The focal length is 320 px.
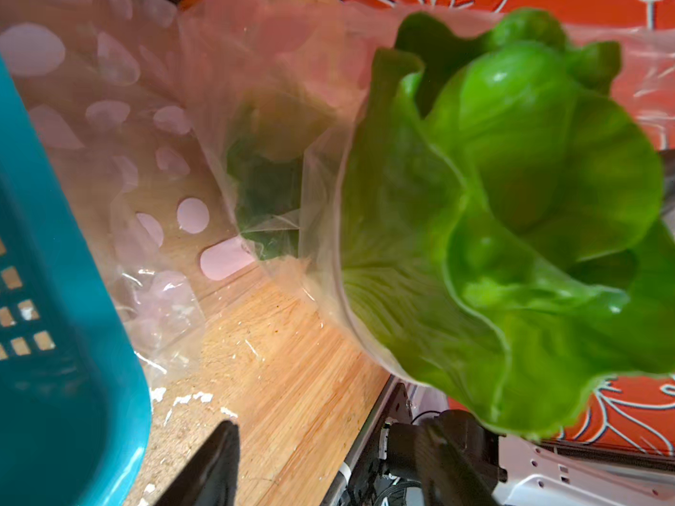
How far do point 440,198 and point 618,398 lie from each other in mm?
751

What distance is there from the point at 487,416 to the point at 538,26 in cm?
11.1

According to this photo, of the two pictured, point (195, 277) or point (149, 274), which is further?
point (195, 277)

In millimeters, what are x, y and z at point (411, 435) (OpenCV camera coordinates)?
(103, 239, 455)

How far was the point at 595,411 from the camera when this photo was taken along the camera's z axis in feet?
2.045

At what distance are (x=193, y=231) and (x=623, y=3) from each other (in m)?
0.633

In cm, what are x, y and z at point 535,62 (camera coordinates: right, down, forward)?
(5.7, -5.1, 9.5)

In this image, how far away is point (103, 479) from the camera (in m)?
0.098

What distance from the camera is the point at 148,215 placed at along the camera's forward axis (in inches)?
8.75

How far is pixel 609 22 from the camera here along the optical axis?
47.0cm

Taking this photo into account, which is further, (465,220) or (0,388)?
(0,388)

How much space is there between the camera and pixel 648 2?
0.448m

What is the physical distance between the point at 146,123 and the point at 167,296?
11.9cm

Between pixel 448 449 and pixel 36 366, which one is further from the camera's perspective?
pixel 36 366

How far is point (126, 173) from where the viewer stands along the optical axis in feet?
0.699

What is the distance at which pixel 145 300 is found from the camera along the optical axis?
21.3 cm

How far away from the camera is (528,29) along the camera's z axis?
0.099 meters
